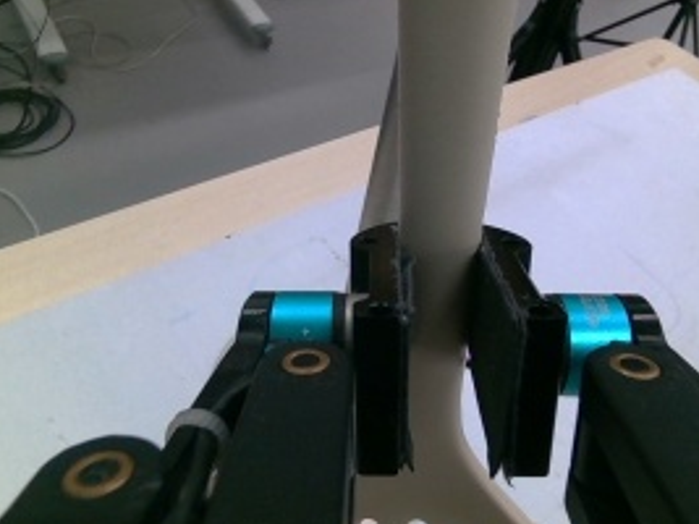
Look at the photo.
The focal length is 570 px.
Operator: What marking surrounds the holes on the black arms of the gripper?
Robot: Brass-coloured rings
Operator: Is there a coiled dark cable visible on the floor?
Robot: Yes, there is.
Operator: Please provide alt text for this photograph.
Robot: A black robotic gripper with blue metallic parts closes around a smooth, pale upright object above a table.
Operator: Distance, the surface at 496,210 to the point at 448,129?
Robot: 39.1 centimetres.
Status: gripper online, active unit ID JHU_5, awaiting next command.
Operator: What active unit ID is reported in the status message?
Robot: JHU_5
